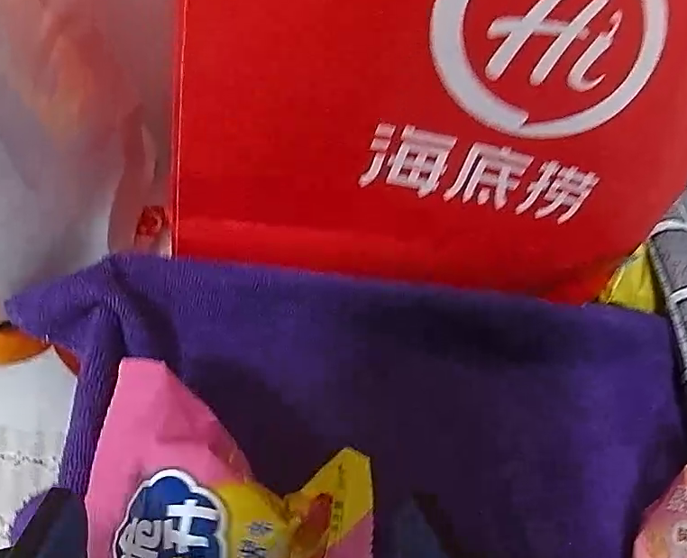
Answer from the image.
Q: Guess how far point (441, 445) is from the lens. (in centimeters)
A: Looks like 22.3 cm.
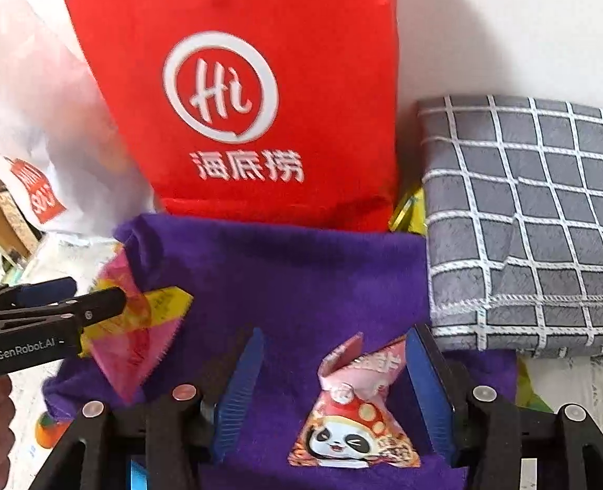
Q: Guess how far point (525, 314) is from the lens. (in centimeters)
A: Looks like 16.1 cm.
